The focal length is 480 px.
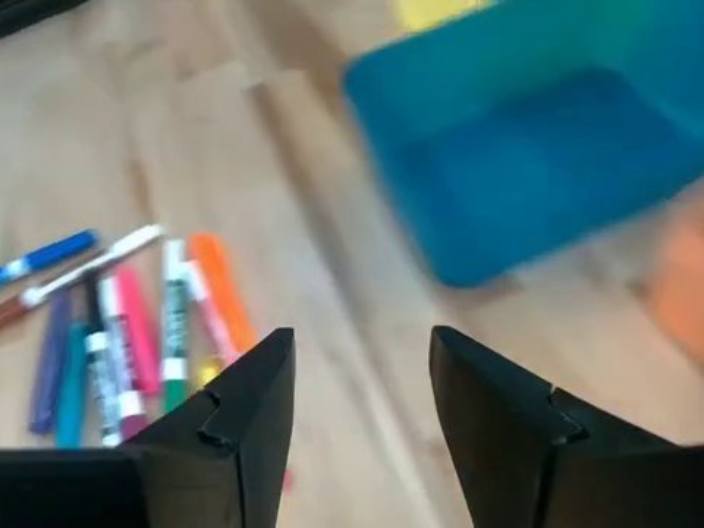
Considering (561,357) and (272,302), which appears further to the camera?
(272,302)

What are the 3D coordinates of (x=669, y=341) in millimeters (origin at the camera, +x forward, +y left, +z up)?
(230, -147, -36)

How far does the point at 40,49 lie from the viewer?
0.42 m

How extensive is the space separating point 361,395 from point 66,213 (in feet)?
0.80

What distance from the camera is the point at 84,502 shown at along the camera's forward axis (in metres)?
0.04

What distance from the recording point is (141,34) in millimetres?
410

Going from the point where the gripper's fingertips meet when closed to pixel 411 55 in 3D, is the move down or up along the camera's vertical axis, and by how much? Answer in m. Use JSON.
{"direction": "up", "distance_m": 0.130}

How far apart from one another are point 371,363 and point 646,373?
0.12 m

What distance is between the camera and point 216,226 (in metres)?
0.30

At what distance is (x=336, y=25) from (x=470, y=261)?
23.1 cm

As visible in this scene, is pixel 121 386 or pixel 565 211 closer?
pixel 121 386

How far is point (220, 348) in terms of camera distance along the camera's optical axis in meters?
0.25

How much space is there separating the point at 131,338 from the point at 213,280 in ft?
0.18

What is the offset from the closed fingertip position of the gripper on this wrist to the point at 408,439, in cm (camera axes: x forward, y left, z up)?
(11.5, -2.3, -6.4)

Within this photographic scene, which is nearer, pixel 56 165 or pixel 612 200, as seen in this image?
pixel 612 200

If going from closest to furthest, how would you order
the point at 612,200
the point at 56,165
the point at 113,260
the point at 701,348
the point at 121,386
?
the point at 701,348 → the point at 121,386 → the point at 612,200 → the point at 113,260 → the point at 56,165

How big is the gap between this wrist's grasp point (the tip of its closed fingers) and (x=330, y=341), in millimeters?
146

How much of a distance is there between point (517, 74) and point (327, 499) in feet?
0.87

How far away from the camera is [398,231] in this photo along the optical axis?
0.28 meters

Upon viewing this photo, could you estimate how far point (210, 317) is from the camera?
259 mm

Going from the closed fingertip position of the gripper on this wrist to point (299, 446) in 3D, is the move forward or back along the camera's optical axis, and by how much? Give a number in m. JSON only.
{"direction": "forward", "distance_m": 0.120}

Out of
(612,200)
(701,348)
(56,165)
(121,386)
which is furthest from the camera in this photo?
(56,165)

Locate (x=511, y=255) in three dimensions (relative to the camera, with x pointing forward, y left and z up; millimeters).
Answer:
(261, -85, 4)

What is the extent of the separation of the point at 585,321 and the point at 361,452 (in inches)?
4.95

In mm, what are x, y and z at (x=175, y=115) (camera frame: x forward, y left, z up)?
(352, 134, 113)

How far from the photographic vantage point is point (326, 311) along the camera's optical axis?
261 mm

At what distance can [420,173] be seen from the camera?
0.966ft
